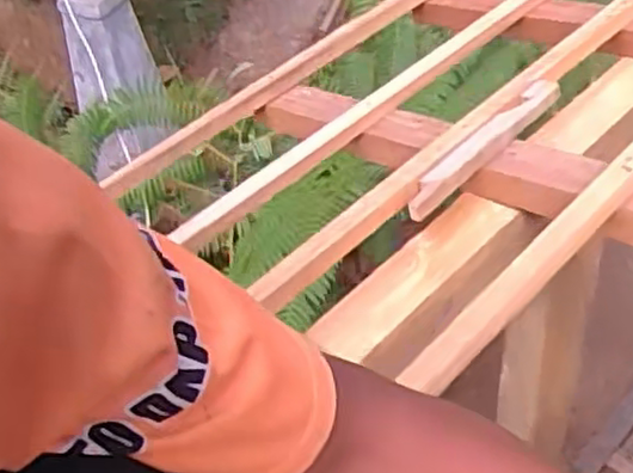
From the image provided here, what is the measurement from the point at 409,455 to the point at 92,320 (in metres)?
0.204

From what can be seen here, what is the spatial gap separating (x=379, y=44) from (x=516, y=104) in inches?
68.52

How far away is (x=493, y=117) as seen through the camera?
928mm

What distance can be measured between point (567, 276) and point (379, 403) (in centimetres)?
85.4

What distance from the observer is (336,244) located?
840 millimetres

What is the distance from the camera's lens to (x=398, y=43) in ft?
8.556

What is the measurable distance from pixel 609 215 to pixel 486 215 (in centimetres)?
16.3

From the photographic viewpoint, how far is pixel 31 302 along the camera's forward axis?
0.250m

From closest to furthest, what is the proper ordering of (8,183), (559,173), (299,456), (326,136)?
(8,183)
(299,456)
(559,173)
(326,136)

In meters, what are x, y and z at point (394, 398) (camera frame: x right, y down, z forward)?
(0.041, 0.084, 0.425)

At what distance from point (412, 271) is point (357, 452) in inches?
18.82

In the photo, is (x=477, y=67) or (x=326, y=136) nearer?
(x=326, y=136)

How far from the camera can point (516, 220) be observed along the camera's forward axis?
914mm

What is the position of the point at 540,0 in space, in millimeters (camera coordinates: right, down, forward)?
(336, -354, 1194)

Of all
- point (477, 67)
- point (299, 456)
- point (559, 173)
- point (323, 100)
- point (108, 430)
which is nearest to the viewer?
point (108, 430)

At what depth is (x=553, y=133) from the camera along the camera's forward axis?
1.037 metres

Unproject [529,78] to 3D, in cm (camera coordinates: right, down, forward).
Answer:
(26.4, -19.6, 98.8)

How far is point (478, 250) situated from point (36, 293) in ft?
2.258

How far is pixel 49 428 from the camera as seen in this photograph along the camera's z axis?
0.273 metres

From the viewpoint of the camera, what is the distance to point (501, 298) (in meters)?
0.716

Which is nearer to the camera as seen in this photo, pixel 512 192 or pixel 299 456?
pixel 299 456

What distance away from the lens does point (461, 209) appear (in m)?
0.924

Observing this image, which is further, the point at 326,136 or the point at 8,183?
the point at 326,136
